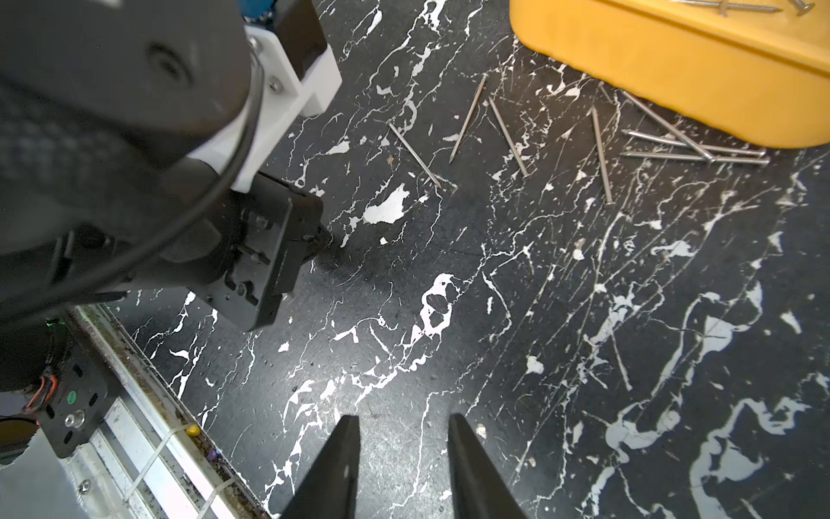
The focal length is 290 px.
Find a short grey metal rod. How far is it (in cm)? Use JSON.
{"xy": [678, 134], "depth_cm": 19.0}
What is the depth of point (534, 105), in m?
0.225
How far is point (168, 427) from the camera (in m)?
0.236
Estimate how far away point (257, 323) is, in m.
0.143
